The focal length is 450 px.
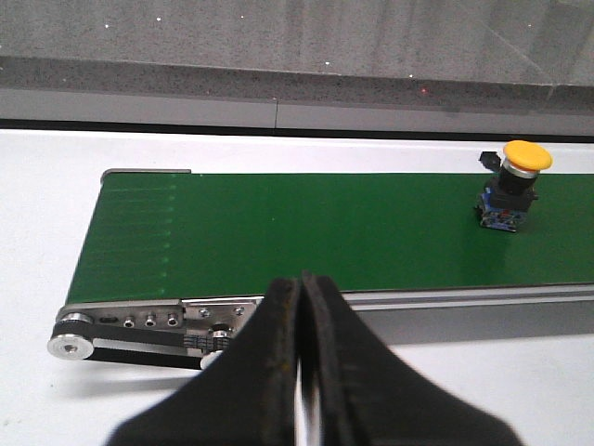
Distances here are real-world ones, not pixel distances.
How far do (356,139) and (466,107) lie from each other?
153 mm

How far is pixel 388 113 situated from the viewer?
63.3 cm

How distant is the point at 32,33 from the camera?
0.568m

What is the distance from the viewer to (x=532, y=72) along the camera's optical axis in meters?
0.634

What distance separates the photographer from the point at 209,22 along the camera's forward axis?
65.0cm

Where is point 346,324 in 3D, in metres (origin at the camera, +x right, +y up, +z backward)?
(0.010, -0.024, -0.089)

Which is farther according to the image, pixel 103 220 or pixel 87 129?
pixel 87 129

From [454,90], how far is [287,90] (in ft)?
0.724

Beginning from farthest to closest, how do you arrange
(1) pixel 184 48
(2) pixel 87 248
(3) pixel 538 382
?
1. (1) pixel 184 48
2. (3) pixel 538 382
3. (2) pixel 87 248

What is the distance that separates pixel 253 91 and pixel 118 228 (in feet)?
0.919

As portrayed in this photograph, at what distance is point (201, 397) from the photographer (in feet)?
0.210

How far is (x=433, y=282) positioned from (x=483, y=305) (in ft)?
0.156

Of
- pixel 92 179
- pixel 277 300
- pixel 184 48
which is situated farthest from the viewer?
pixel 184 48

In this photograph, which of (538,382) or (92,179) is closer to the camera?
(538,382)

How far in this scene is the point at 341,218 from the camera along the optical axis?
1.314 ft

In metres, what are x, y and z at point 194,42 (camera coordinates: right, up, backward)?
(-0.136, 0.211, -0.603)

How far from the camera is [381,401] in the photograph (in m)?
0.062

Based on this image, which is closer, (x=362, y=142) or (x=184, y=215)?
(x=184, y=215)

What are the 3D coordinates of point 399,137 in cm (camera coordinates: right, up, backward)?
(14.7, 9.3, -65.9)

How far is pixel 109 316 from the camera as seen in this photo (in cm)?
30.9

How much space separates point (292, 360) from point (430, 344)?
340 millimetres

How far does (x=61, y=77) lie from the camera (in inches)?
21.39

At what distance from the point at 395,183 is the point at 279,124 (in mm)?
230
